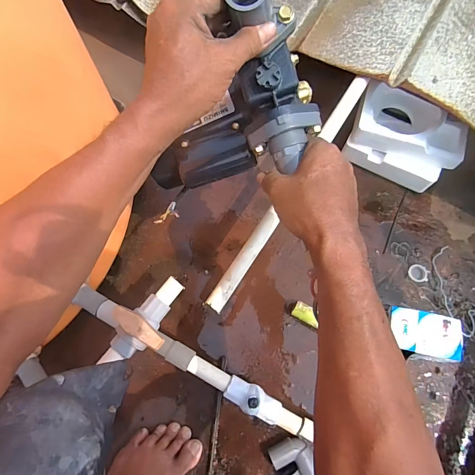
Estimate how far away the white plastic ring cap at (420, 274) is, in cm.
68.3
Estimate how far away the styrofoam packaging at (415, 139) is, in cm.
71.5
